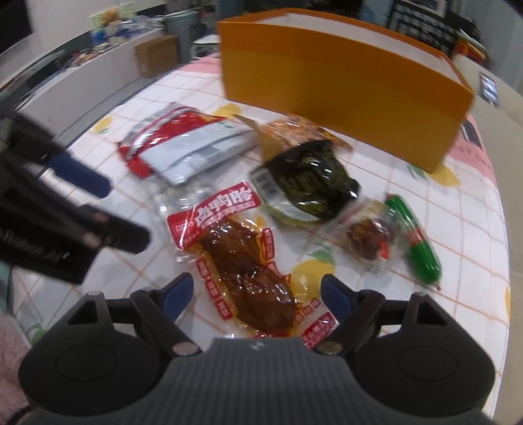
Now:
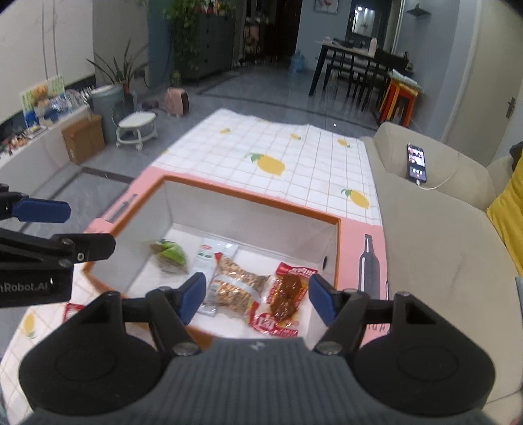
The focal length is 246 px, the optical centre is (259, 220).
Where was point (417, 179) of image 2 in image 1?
[491, 100]
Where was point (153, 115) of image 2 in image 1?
hidden
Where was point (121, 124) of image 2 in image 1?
[197, 42]
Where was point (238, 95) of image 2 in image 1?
hidden
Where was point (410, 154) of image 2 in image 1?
[483, 80]
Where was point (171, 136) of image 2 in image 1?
hidden
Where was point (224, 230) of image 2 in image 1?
hidden
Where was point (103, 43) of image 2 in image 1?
out of view
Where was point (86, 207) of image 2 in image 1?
hidden
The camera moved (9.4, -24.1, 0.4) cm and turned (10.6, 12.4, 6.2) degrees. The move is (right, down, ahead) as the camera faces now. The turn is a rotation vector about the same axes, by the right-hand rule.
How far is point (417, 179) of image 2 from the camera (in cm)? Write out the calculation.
Match in image 1: (491, 100)
Lens distortion: too large to triangulate
Depth by eye ~ 68.5 cm
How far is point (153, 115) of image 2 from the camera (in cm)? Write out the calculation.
Match in image 1: hidden, so can't triangulate
Depth by eye ~ 140.3 cm
